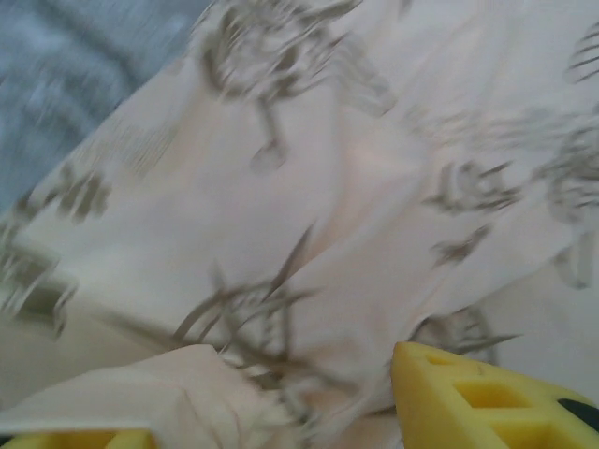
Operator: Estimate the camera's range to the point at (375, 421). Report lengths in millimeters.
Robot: 139
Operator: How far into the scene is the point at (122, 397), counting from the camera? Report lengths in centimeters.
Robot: 7
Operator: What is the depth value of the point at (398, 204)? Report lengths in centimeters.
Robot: 18
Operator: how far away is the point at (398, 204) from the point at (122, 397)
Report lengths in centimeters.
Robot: 14
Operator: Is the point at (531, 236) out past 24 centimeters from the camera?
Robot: No
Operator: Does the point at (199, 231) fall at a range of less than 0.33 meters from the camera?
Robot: Yes
